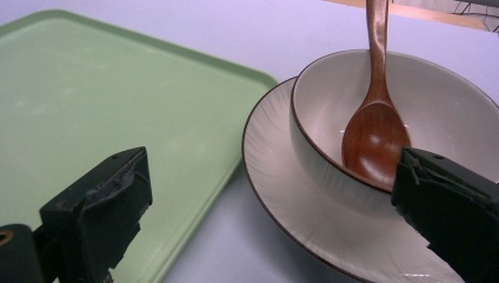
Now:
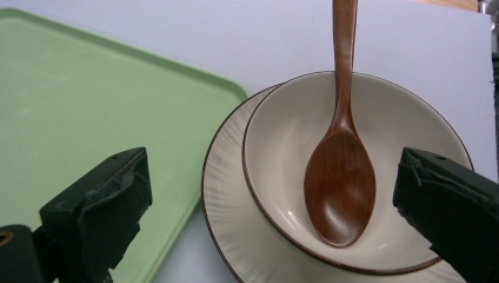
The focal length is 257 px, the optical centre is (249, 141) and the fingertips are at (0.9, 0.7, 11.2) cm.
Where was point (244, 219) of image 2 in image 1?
[280, 186]
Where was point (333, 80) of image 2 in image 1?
[368, 58]
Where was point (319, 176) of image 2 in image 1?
[355, 144]
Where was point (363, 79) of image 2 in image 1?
[396, 57]
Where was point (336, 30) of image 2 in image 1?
[369, 14]
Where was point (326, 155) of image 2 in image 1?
[362, 123]
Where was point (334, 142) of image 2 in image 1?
[370, 110]
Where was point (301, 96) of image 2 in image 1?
[338, 70]
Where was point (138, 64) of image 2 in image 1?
[173, 58]
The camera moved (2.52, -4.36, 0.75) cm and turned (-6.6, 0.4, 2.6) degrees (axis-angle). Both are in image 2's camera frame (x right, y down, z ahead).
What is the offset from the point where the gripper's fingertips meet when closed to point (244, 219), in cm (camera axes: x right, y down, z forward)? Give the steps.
In image 1: (280, 186)
Lens distortion: small
Corrected for the turn = (280, 186) rotated by (6.6, -0.4, -2.6) degrees = (279, 155)
Parallax in y = 155 - 219 = -64 px
Pixels from centre = 155 - 141 = 14 px
Depth = (focal length · move down - pixels from centre · move ahead) / parallax = (257 · (-4.36) - 14 · 0.75) / (-64) = (-1120.52 - 10.5) / (-64) = -1131.02 / (-64) = 17.7 cm
Right of the camera = (x - centre x) · depth / focal length = (244 - 249) · 17.7 / 257 = -0.3 cm
Down from the camera = (y - centre y) · depth / focal length = (219 - 141) · 17.7 / 257 = 5.4 cm
From the fingertips = (right, down, depth) - fingertips = (-0.3, 5.4, 17.7) - (0.9, 0.7, 11.2) = (-1.2, 4.7, 6.5) cm
Would the fingertips close on that exact spot? no
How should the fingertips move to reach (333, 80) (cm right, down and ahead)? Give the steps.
In image 1: (368, 58)
Lens distortion: small
Corrected for the turn = (368, 58) rotated by (6.6, -0.4, -2.6) degrees = (367, 19)
Parallax in y = 19 - 80 = -61 px
Pixels from centre = 19 - 141 = -122 px
Depth = (focal length · move down - pixels from centre · move ahead) / parallax = (257 · (-4.36) - (-122) · 0.75) / (-61) = (-1120.52 - (-91.5)) / (-61) = -1029.02 / (-61) = 16.9 cm
Right of the camera = (x - centre x) · depth / focal length = (333 - 249) · 16.9 / 257 = 5.5 cm
Down from the camera = (y - centre y) · depth / focal length = (80 - 141) · 16.9 / 257 = -4.0 cm
From the fingertips = (right, down, depth) - fingertips = (5.5, -4.0, 16.9) - (0.9, 0.7, 11.2) = (4.6, -4.7, 5.7) cm
Would the fingertips close on that exact spot? no
